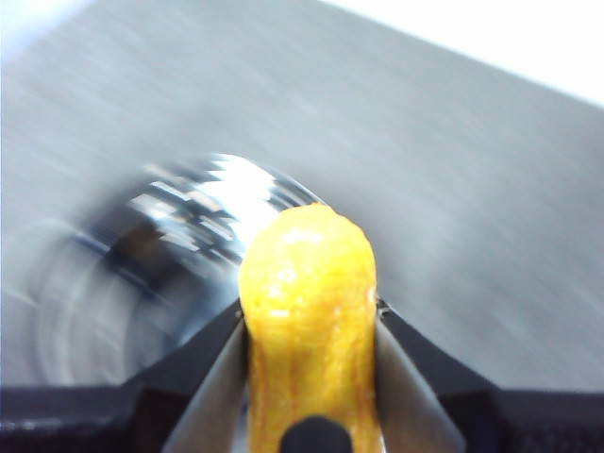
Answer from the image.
the yellow-orange corn seen at <307, 321> camera range (centimeters) = 10
direct distance the surface at <381, 62>–the yellow-orange corn seen at <307, 321> (centimeters) = 55
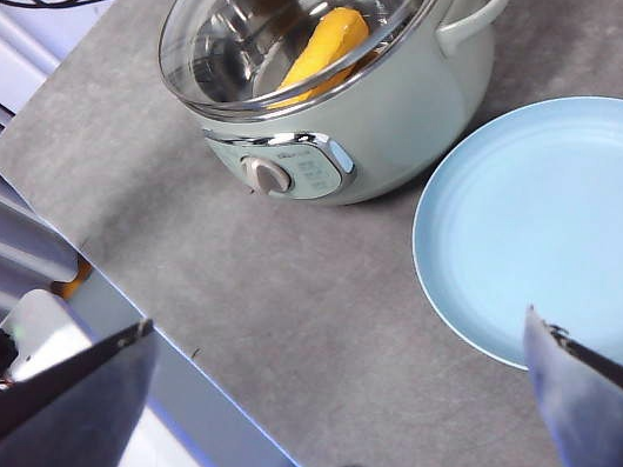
the steamer seen at <394, 102> camera range (centimeters) = 35
direct distance the steamer seen at <394, 102>–the lid seen at <229, 44> (centimeters) = 20
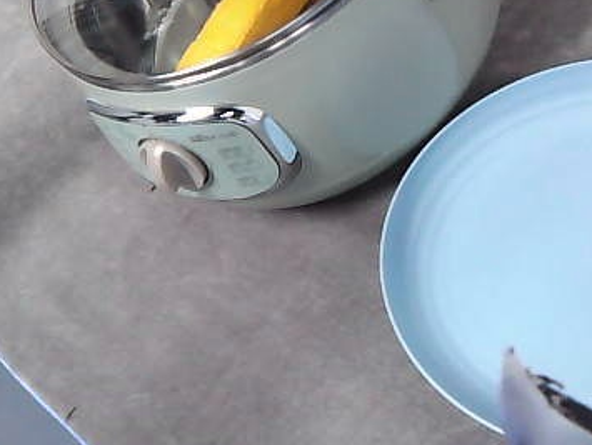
the steamer seen at <334, 79> camera range (centimeters) = 35
direct distance the surface at <165, 377>–the surface at <334, 290> (centimeters) = 11
